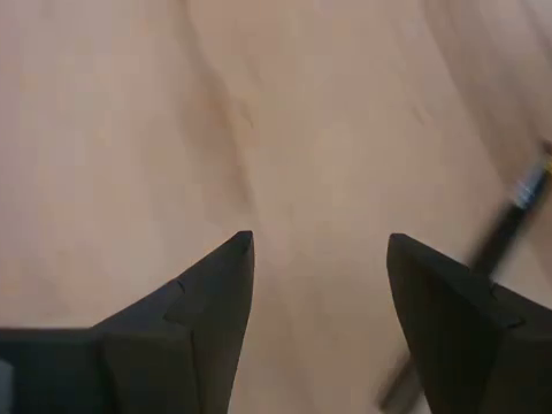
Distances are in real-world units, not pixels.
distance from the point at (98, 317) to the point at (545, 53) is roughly 24 centimeters
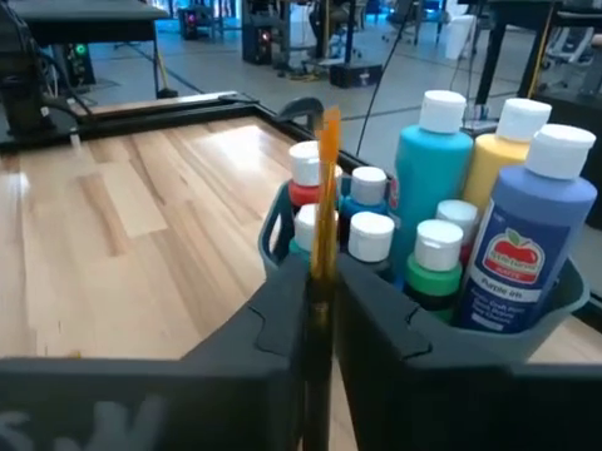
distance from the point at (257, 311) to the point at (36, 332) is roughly 30 centimeters
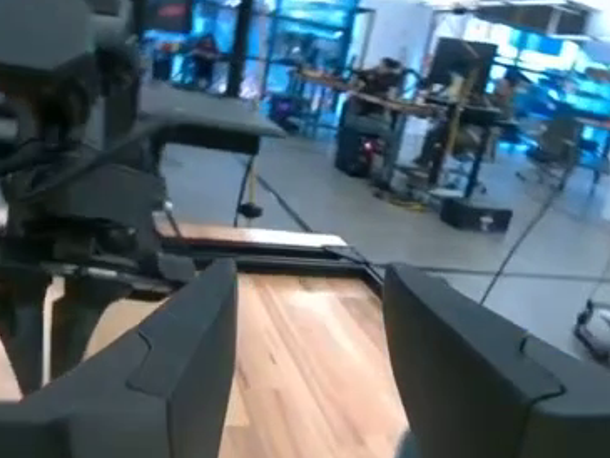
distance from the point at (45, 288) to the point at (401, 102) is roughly 485 centimeters
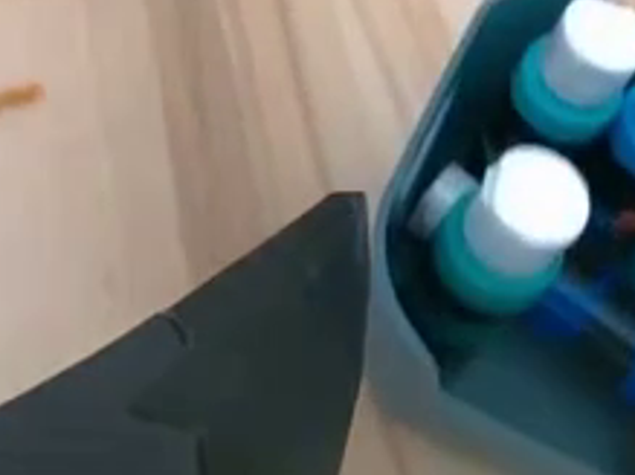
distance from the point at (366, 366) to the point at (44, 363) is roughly 9 centimeters
